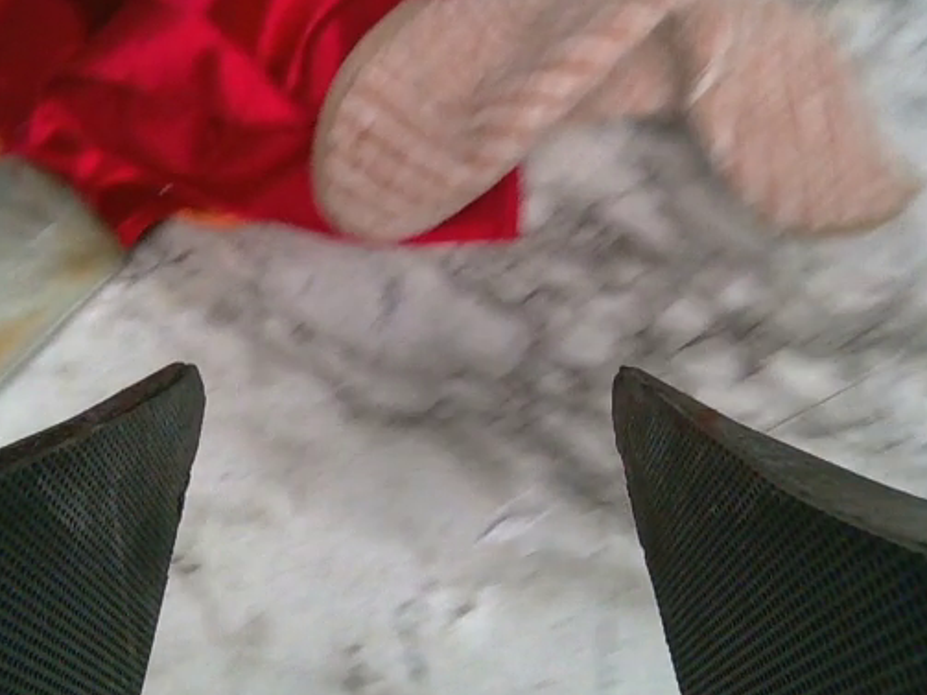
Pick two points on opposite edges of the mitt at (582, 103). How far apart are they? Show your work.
True span ≈ 21.7 cm
Opposite edges: (324, 108), (864, 98)
Span in the image = √((864 - 324)² + (108 - 98)²) = 540 px
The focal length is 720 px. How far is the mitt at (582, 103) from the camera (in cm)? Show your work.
Depth = focal length · true span / span in the image = 720 · 21.7 / 540 = 28.9 cm
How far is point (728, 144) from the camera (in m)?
0.291
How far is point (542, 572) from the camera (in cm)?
24.7
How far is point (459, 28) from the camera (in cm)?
31.0
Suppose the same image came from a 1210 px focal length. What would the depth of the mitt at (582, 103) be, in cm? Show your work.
Depth = focal length · true span / span in the image = 1210 · 21.7 / 540 = 48.6 cm
